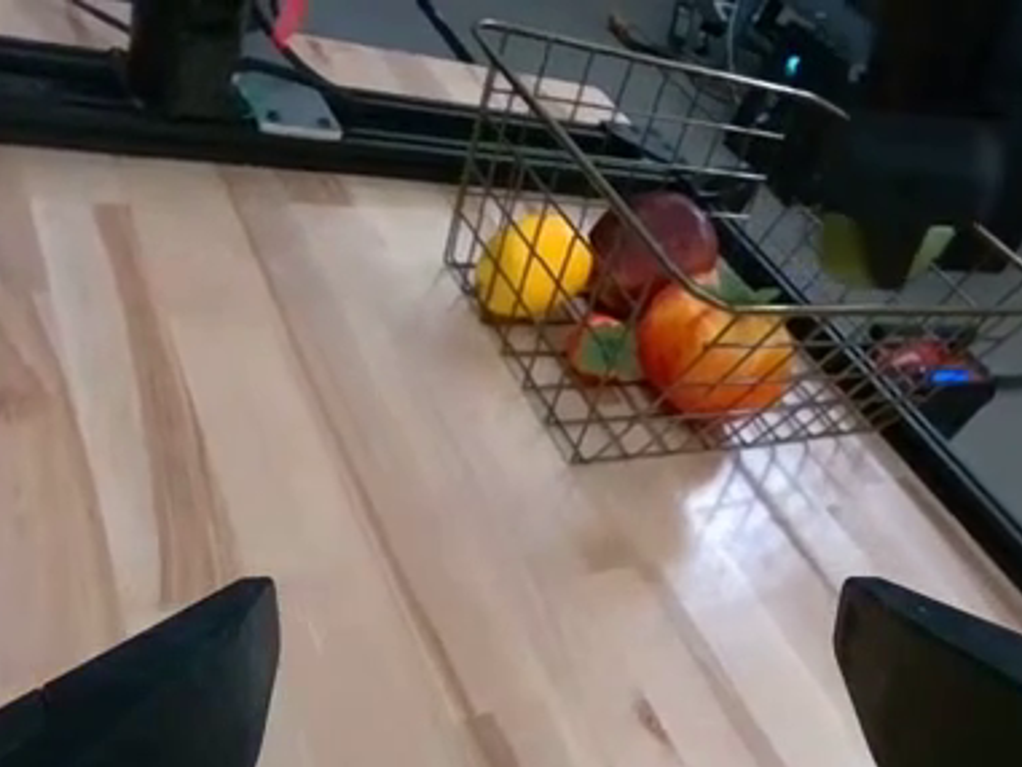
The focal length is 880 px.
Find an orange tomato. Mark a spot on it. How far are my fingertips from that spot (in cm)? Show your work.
Where the fingertips would meet: at (581, 625), depth ≈ 10.9 cm
Orange tomato: at (682, 325), depth ≈ 44.8 cm
Forward = object depth - fingertip depth = 44.8 - 10.9 = 33.9 cm
Right of the fingertips ≈ 8.5 cm
Down from the fingertips ≈ -9.6 cm
Total distance = √(forward² + right² + down²) = √(33.9² + 8.5² + (-9.6)²) = 36.2 cm
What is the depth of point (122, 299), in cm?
38.3
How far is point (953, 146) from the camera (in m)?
0.318
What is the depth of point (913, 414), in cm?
53.9
